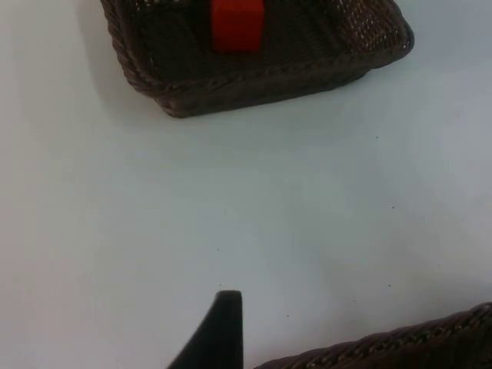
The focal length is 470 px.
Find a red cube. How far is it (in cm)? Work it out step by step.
Pixel: (237, 25)
Edges: (211, 26), (262, 26)
Size in the image = 262 - 211 = 51 px
True size ≈ 5.1 cm
Distance = focal length × true size / size in the image = 470 × 5.1 / 51 = 47.0 cm
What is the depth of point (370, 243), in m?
0.440
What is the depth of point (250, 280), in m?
0.407
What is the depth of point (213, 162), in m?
0.461
